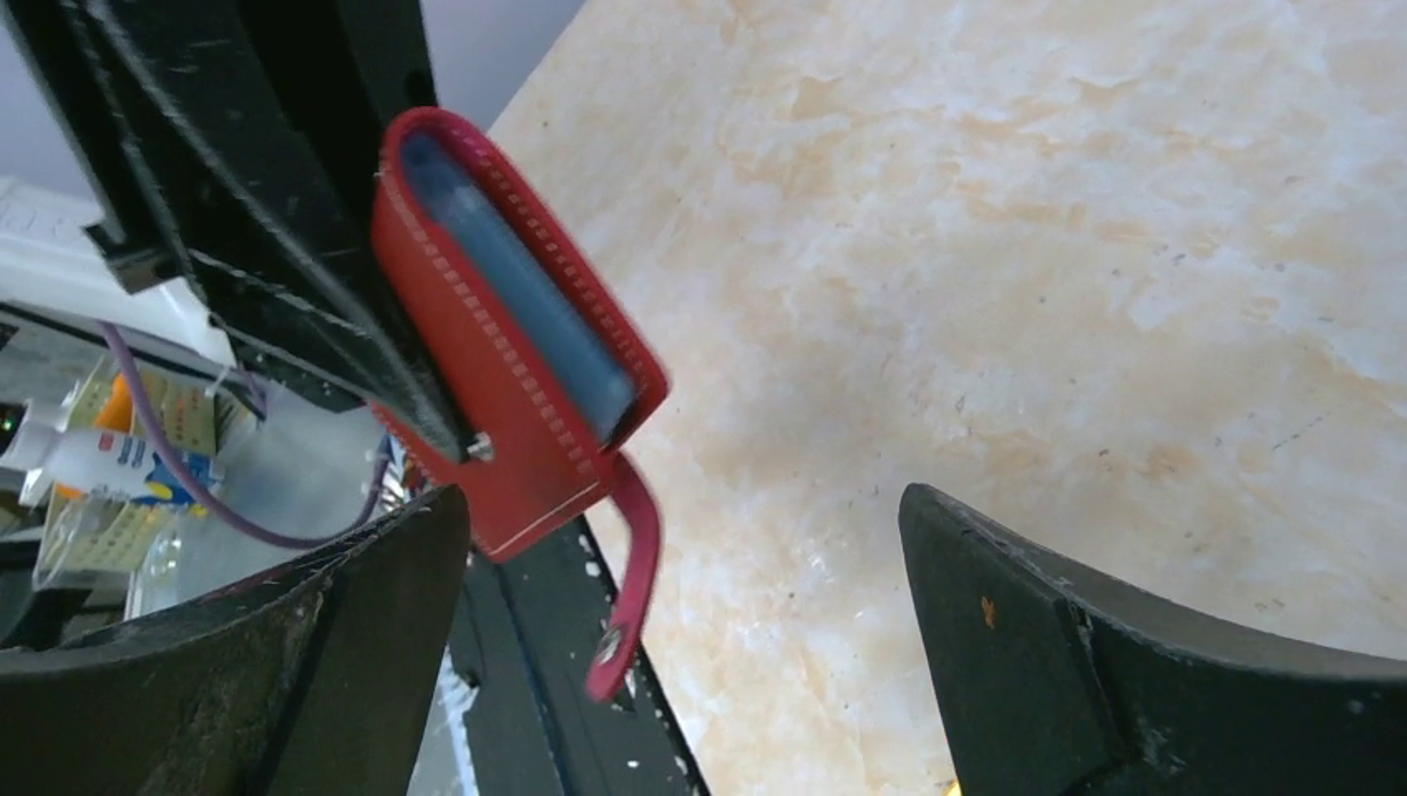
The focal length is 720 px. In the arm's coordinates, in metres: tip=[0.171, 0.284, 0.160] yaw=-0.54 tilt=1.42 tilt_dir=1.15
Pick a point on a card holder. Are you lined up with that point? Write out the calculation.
Card holder: at (550, 365)
Where the gripper would land, going straight down: (684, 501)
Gap right in the image ≈ -0.003 m
Gap up in the image ≈ 0.015 m
Image right, in the arm's axes = (cos(yaw), sin(yaw)) = (cos(-0.54), sin(-0.54)) = (0.858, -0.514)
Image up, in the arm's axes = (-sin(yaw), cos(yaw)) = (0.514, 0.858)
Move = gap right × image right + gap up × image up = -0.003 × (0.858, -0.514) + 0.015 × (0.514, 0.858) = (0.005, 0.014) m
Goal = tip + move = (0.171, 0.284) + (0.005, 0.014) = (0.176, 0.298) m
Distance to move = √(0.005² + 0.014²) = 0.015 m
Lined up (within 0.02 m)? 0.015 < 0.02, so yes
